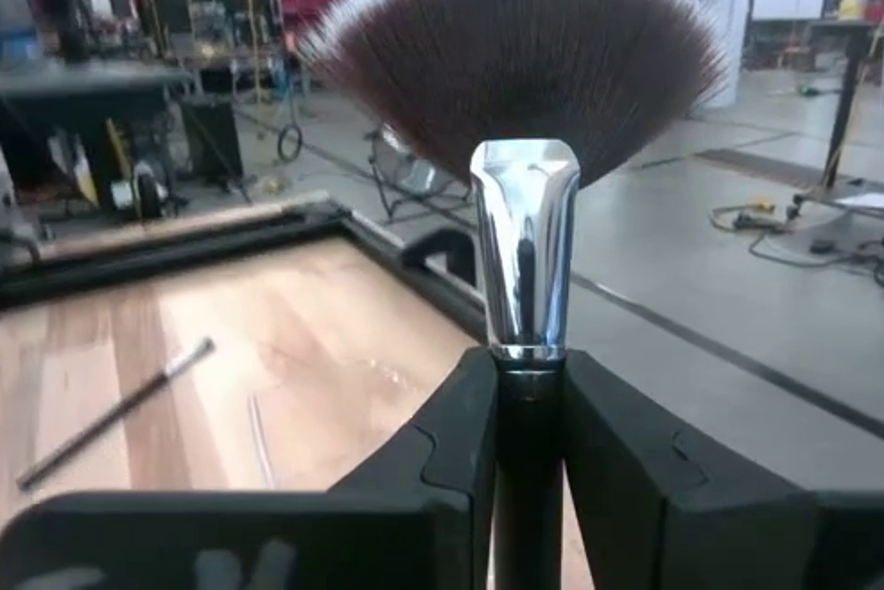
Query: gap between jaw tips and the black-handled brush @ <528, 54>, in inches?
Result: I estimate 2.2 in.
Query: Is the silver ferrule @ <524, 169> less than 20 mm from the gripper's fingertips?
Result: No
